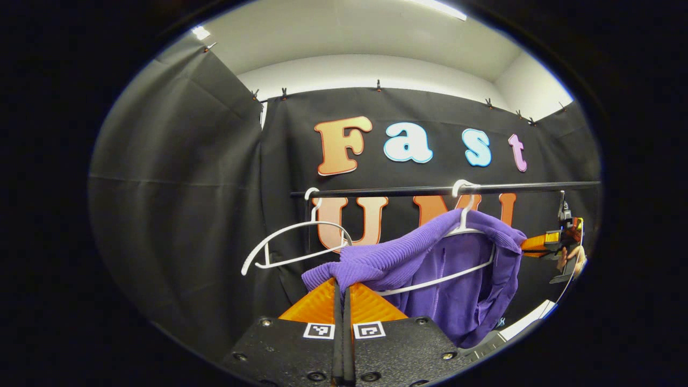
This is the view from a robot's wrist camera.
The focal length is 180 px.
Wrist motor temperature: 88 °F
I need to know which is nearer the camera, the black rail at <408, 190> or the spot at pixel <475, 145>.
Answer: the black rail at <408, 190>
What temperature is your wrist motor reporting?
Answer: Your wrist motor is reporting 88 °F.
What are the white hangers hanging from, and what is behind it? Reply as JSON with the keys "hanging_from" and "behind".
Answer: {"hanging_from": "dark horizontal rail", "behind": "black curtain with colourful letters"}
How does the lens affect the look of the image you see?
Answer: Fisheye distortion with dark, rounded edges
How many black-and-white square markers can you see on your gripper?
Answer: There are two square markers on the gripper.
